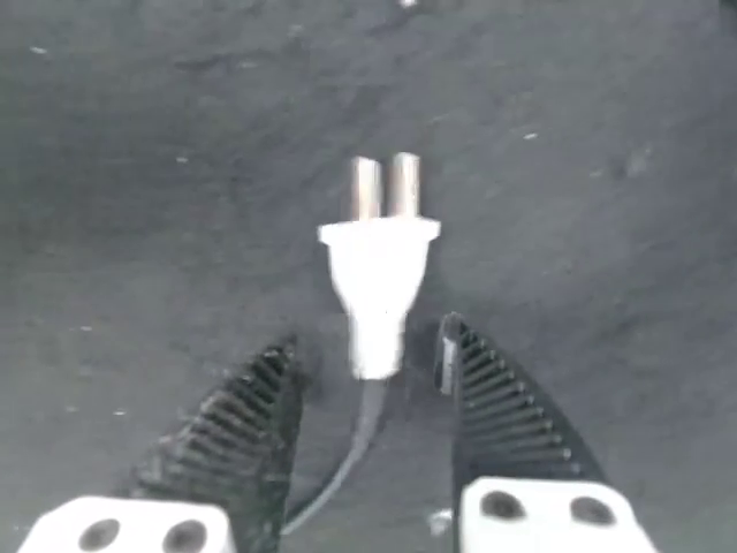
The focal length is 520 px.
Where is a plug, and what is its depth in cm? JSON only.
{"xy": [377, 252], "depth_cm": 11.5}
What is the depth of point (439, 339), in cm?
13.7
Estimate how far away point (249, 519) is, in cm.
7.8
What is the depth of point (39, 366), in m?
0.146
